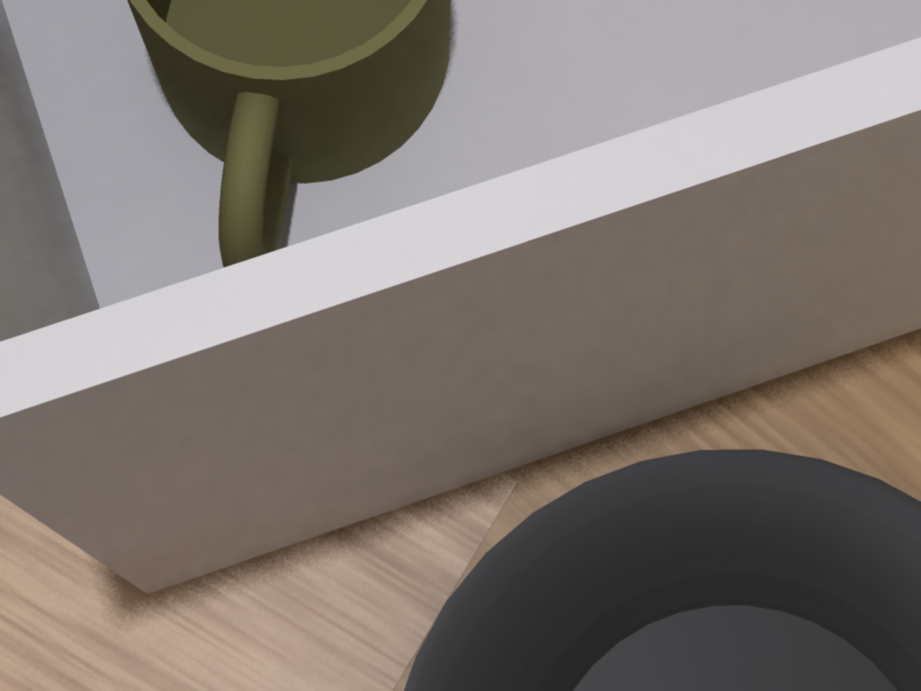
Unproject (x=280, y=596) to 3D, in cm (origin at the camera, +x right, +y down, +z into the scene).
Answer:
(-4.4, 6.2, 49.2)

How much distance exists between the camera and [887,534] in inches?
19.07

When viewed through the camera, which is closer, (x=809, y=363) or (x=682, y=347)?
(x=682, y=347)

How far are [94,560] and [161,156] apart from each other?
10.4 cm

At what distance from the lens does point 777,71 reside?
1.704 feet

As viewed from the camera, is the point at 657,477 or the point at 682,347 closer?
the point at 682,347

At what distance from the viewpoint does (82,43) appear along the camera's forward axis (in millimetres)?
519

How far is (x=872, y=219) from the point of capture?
0.35 metres

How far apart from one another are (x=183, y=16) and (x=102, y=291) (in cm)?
7.5

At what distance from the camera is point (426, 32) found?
0.46 meters

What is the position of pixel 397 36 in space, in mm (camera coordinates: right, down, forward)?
(-14, -68, 440)

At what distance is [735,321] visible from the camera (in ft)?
1.33

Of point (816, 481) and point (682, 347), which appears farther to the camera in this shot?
point (816, 481)

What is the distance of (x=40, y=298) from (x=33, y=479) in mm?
66

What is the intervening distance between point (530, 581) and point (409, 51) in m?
0.13

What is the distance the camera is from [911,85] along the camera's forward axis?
290mm

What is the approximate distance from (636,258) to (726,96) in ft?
0.69

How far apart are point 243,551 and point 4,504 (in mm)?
65

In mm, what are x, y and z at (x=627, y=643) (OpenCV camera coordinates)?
(41, 73, 487)

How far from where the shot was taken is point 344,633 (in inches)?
19.29

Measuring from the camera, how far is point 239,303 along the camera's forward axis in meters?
0.28
